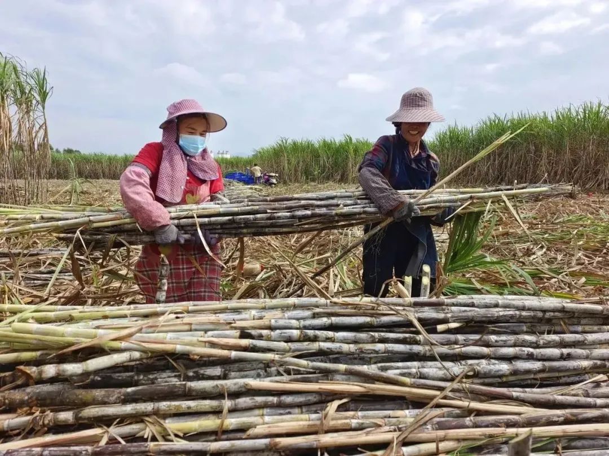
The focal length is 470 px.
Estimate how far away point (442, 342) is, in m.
1.926
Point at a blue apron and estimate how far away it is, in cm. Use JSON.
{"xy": [417, 226], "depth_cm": 281.4}
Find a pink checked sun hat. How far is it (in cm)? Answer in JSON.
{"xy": [193, 109], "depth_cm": 248.3}
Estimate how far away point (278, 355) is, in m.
1.776
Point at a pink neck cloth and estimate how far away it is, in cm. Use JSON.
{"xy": [181, 167], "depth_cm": 248.0}
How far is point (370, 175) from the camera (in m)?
2.618
